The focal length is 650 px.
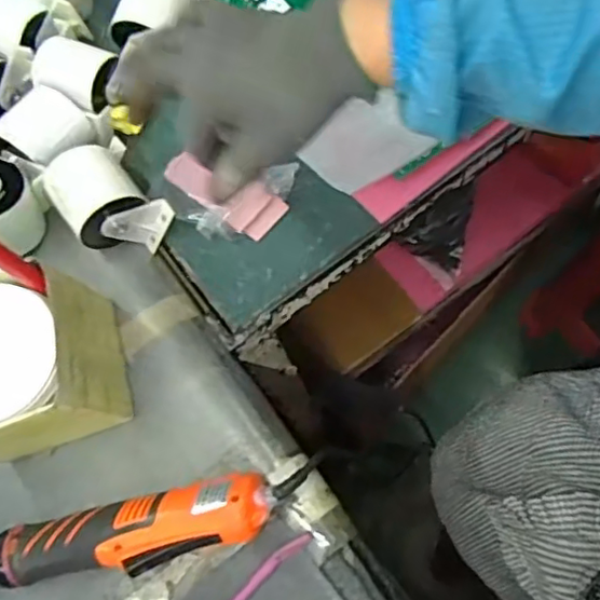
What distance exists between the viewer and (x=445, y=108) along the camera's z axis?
0.345 metres

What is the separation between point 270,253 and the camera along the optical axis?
55.5 cm

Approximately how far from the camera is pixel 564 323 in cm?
110.3

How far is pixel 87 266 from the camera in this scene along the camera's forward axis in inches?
22.64

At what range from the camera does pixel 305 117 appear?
36.6 centimetres

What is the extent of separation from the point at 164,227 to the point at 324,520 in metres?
0.275

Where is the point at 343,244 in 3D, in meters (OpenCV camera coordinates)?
(0.040, -0.048, 0.550)

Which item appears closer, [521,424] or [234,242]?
[521,424]

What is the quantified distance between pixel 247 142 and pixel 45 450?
296 millimetres

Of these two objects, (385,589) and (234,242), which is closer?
(385,589)

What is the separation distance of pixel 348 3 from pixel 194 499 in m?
0.336

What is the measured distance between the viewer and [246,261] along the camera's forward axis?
552mm

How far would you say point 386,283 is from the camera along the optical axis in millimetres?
928

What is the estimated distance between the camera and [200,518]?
453 millimetres

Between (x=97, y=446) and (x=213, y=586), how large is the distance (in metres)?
0.140

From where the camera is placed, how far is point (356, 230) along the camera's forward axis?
55.1cm

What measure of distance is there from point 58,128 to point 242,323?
23.7 centimetres

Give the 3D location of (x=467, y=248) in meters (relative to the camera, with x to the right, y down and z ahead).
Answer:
(0.249, -0.076, 0.929)

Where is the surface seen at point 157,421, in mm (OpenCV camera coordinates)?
(-108, 94, 523)

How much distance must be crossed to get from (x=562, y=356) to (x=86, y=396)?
1.018 meters
